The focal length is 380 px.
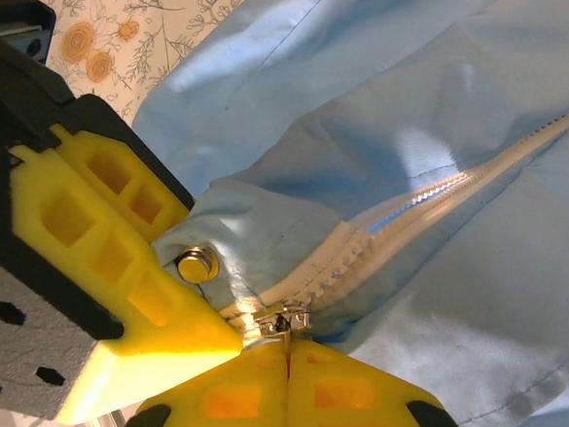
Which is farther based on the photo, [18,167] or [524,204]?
[524,204]

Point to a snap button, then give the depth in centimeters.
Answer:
(197, 265), 8.4 centimeters

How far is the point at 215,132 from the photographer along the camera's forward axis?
241mm

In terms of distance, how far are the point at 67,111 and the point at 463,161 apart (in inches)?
6.35

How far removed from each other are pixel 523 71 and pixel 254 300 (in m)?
0.19

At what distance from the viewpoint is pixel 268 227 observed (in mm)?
87

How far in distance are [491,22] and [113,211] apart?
0.22m

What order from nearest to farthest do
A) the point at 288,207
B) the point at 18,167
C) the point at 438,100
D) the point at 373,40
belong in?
the point at 18,167, the point at 288,207, the point at 438,100, the point at 373,40

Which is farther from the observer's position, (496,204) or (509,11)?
(509,11)

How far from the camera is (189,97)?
0.26m

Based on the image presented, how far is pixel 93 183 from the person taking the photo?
8.2cm

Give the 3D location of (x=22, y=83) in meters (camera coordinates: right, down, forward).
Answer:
(-0.055, -0.027, 0.079)

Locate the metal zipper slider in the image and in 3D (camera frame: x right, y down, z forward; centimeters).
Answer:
[280, 321], at (-0.1, 2.6, 9.0)

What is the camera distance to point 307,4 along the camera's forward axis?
0.24 meters

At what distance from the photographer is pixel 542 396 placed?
0.16 m

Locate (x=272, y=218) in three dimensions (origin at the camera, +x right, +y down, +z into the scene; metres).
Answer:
(-0.003, 0.001, 0.088)

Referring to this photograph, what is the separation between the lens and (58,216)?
75 mm

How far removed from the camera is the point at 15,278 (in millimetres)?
59

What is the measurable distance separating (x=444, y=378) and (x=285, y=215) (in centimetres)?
12.1
